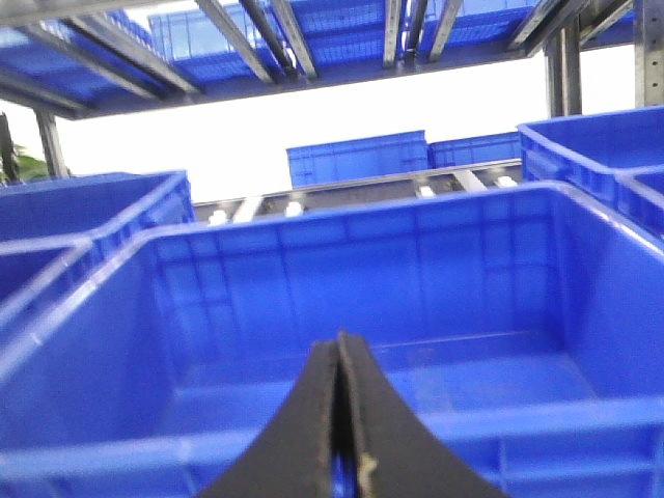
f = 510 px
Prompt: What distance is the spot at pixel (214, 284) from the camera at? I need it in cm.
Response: 54.1cm

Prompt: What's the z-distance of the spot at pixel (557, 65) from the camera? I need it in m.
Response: 1.850m

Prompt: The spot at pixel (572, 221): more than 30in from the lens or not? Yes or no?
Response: no

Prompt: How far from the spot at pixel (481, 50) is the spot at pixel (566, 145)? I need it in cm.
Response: 136.8cm

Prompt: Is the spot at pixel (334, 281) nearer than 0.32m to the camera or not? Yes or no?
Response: no

